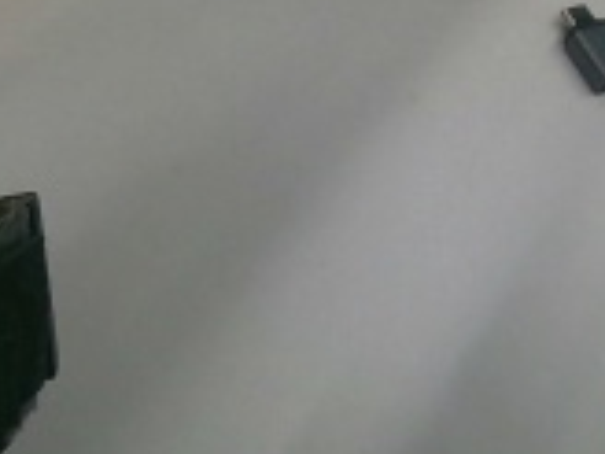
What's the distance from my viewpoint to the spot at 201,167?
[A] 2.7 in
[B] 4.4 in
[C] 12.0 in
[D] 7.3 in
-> D
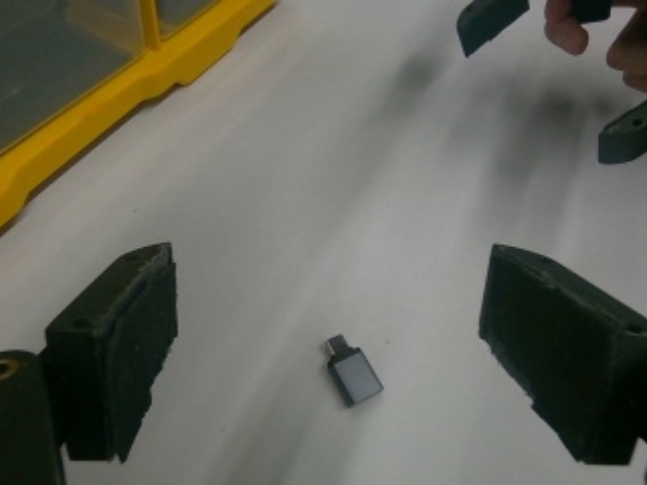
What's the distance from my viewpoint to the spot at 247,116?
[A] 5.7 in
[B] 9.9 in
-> B
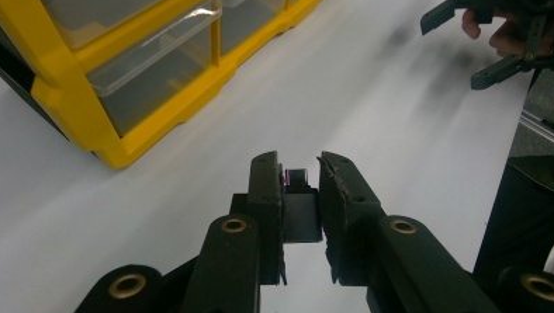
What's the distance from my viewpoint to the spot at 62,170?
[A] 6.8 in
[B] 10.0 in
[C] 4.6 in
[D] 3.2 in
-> B
